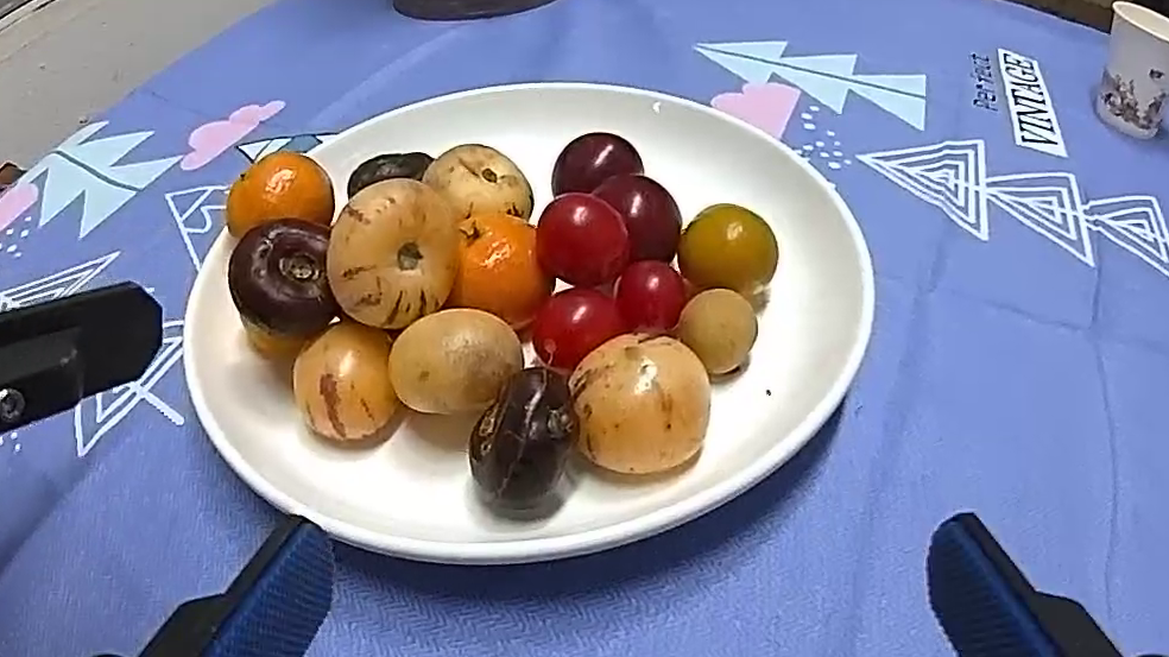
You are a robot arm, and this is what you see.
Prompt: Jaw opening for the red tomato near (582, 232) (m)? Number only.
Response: 0.031

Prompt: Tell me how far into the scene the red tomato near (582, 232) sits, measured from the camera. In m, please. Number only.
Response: 0.242

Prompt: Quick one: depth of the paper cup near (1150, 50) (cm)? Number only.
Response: 37.7

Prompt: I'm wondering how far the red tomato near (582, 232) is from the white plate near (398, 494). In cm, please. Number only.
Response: 10.4

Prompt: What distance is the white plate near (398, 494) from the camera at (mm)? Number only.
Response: 216

